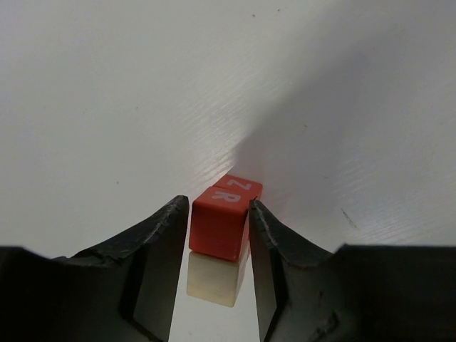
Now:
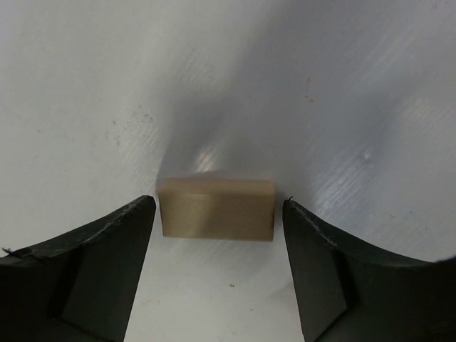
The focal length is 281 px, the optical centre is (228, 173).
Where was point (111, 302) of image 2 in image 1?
on the gripper
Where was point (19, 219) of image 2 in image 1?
[448, 116]
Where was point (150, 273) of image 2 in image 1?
out of view
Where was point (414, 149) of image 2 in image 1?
out of view
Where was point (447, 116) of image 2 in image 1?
out of view
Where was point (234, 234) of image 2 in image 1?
out of view
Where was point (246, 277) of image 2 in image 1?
out of view
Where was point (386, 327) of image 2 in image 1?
on the gripper
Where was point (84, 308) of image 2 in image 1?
on the gripper
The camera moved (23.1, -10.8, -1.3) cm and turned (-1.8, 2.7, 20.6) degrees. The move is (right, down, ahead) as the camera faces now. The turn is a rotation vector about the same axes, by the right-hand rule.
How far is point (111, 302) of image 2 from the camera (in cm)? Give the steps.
In image 1: it moves with the camera, so can't triangulate
Depth by eye ~ 10.1 cm
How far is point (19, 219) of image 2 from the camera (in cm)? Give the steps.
In image 1: (448, 116)
Lens distortion: small
Without the rotation = (448, 116) rotated by (1.8, -2.7, -20.6) degrees = (395, 39)
Parallax in x = 395 - 19 = 376 px
Pixels from centre = 395 - 228 = 167 px
Depth = (focal length * move right - pixels from centre * move ahead) / parallax = (281 * 23.1 - 167 * (-1.3)) / 376 = (6491.1 - (-217.1)) / 376 = 6708.2 / 376 = 17.8 cm
